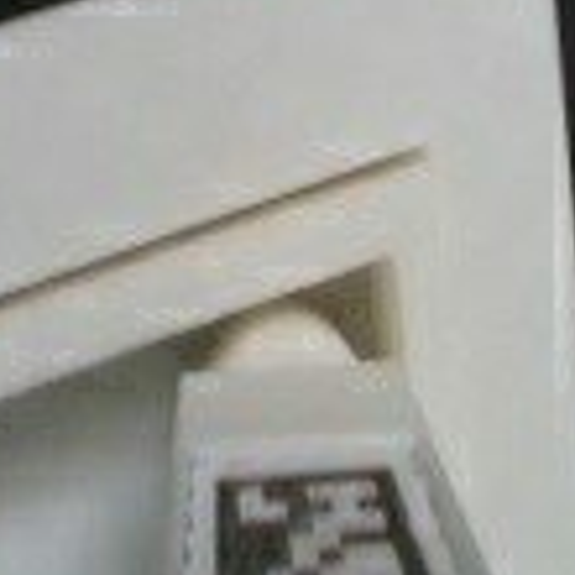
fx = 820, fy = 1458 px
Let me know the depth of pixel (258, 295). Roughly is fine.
0.12 m
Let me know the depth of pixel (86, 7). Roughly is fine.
0.11 m
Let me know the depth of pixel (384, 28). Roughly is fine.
0.12 m
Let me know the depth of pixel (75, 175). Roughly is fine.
0.11 m
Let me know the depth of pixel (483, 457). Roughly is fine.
0.12 m
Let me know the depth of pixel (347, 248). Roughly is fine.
0.12 m
